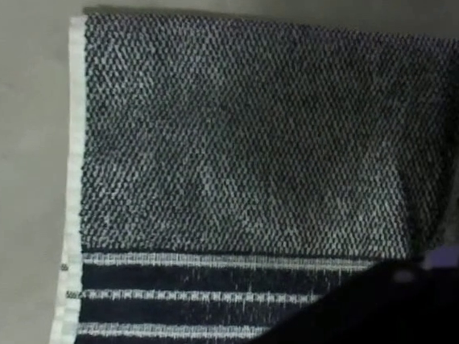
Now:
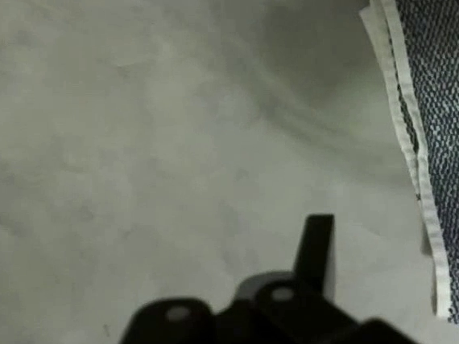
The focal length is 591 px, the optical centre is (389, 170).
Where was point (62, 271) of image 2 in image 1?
out of view
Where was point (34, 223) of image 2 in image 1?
out of view
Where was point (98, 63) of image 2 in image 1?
out of view
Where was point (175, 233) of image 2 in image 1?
out of view
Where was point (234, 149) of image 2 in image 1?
out of view
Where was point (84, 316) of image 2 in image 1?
out of view
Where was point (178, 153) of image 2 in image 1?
out of view
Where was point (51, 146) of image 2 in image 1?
out of view
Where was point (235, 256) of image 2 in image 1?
out of view
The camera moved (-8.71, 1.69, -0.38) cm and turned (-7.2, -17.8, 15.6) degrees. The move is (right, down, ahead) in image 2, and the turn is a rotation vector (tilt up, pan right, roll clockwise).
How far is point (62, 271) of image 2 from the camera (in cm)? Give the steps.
Match in image 1: out of view, so can't triangulate
Depth by eye ≈ 41.6 cm
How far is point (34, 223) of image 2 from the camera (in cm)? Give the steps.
Match in image 1: out of view, so can't triangulate
Depth by eye ≈ 41.4 cm
